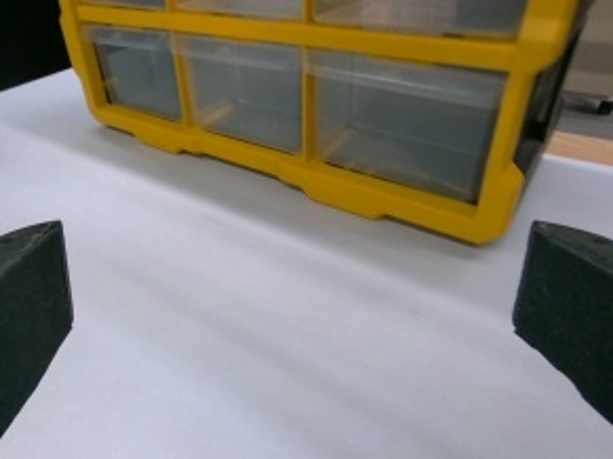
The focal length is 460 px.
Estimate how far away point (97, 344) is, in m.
0.236
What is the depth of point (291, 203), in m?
0.329
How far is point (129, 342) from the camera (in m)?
0.236
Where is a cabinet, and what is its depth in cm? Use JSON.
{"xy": [310, 81], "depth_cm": 29.7}
